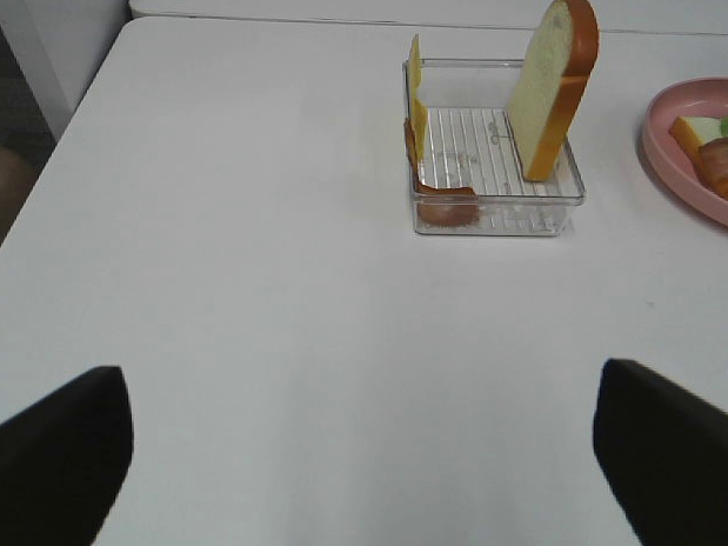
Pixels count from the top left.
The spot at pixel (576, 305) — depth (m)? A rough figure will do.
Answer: The spot at pixel (576, 305) appears at a camera distance of 0.44 metres.
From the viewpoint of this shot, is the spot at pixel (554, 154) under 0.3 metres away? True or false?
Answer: False.
